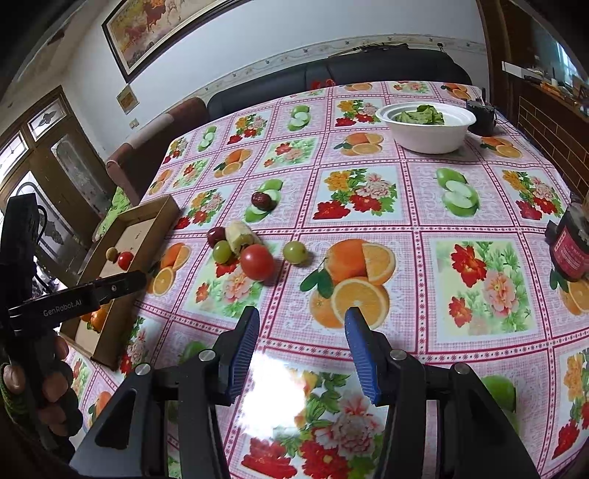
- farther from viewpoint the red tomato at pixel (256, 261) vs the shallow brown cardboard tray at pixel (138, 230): shallow brown cardboard tray
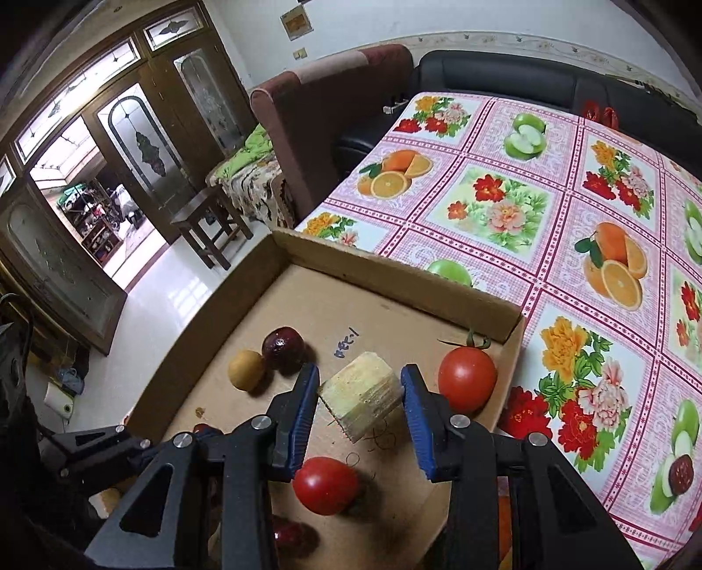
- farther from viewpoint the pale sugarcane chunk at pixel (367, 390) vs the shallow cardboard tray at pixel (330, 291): shallow cardboard tray
